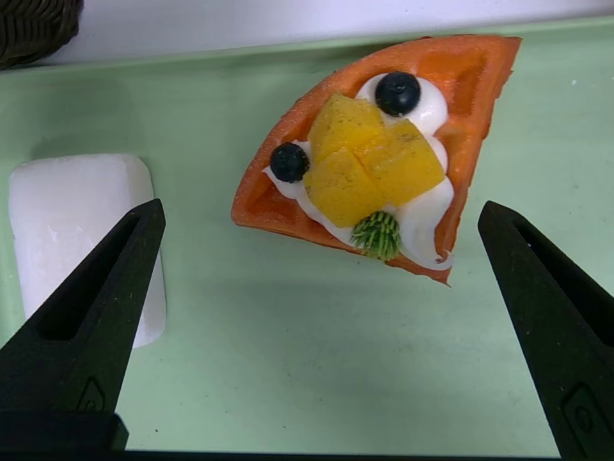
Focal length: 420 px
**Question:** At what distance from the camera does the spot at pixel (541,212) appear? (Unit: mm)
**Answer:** That's 179mm.

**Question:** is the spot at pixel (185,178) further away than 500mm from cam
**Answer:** No.

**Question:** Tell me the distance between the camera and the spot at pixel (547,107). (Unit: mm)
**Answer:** Its depth is about 176mm.

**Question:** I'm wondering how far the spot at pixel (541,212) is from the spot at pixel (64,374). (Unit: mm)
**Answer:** They're about 180mm apart.

